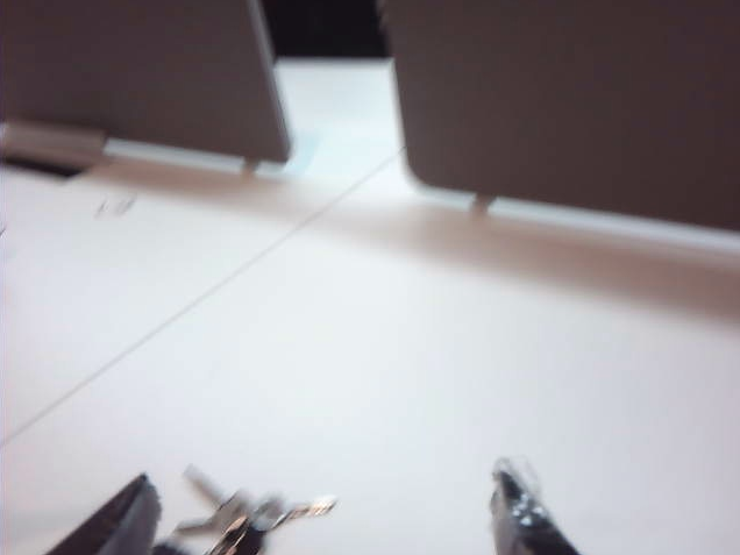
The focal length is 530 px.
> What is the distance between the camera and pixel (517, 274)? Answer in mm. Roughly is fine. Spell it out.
five hundred thirty-eight millimetres
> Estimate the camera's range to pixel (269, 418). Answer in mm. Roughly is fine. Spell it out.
four hundred twenty millimetres
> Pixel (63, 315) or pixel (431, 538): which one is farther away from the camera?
pixel (63, 315)
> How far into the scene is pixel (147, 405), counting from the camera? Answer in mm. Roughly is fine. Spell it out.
four hundred forty-eight millimetres
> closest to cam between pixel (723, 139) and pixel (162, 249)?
pixel (723, 139)
